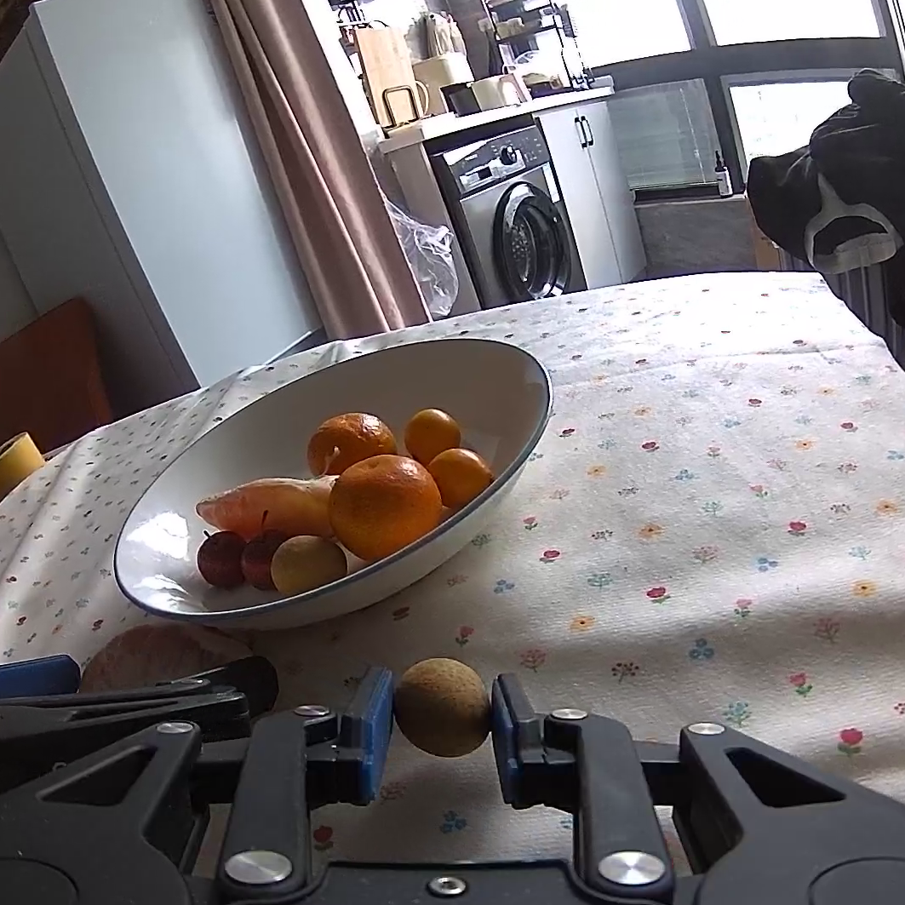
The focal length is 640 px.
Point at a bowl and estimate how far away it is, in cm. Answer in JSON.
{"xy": [496, 392], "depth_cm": 28.2}
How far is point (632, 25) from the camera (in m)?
1.919
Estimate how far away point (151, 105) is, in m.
0.840
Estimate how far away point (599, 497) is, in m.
0.240
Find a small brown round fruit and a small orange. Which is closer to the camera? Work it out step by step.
Small brown round fruit: pixel (439, 695), depth ≈ 12.4 cm
Small orange: pixel (383, 503), depth ≈ 21.9 cm
Compare the depths: 12.4 < 21.9
Answer: small brown round fruit
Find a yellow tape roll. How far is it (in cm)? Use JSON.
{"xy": [19, 457], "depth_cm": 53.6}
